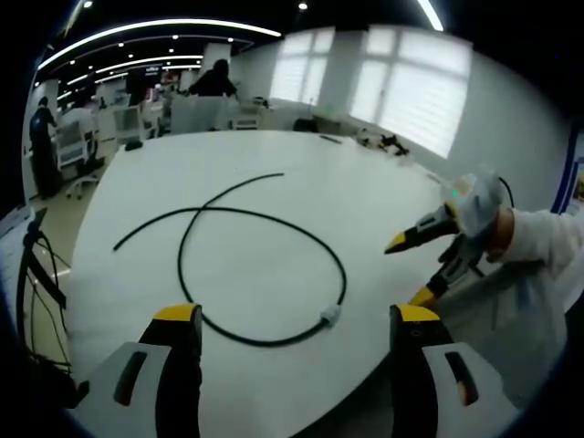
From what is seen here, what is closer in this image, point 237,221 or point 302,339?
point 302,339

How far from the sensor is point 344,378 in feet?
0.575

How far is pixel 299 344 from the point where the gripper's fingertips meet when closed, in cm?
13.6

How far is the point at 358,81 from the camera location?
2.175 metres

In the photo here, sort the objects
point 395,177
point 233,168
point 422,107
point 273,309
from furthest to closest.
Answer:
point 422,107 > point 395,177 > point 233,168 > point 273,309

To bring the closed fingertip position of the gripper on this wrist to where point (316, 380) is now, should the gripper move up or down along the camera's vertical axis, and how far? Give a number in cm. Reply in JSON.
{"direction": "down", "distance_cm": 13.2}

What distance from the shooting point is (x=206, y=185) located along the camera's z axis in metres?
0.466

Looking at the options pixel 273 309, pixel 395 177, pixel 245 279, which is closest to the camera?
pixel 273 309

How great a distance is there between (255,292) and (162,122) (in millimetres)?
2979

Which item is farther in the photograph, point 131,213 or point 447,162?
point 447,162

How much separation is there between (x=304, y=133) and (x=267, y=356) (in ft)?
4.566

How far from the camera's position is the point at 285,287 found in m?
0.278

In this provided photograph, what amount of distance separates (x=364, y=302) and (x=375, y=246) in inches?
6.33

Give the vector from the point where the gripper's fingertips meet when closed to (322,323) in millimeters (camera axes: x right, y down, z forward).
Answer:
(34, 82, 121)

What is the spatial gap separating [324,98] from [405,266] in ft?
10.357

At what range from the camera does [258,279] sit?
28.1 centimetres

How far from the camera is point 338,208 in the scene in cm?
50.7

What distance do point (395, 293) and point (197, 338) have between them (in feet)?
1.102

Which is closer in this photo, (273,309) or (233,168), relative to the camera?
(273,309)

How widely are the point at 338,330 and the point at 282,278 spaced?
0.387 feet

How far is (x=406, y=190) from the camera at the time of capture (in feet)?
2.653

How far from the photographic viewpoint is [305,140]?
1121 mm

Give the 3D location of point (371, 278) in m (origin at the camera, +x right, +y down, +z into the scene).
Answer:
(0.141, 0.106, 0.324)

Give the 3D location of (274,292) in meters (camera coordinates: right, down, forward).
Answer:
(-0.030, 0.105, 0.268)

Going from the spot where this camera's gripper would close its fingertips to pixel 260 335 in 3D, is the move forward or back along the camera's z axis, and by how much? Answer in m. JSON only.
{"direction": "forward", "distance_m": 0.094}

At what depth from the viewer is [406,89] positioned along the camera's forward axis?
1.732m

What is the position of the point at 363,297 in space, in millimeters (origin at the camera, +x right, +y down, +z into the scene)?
(114, 126, 289)
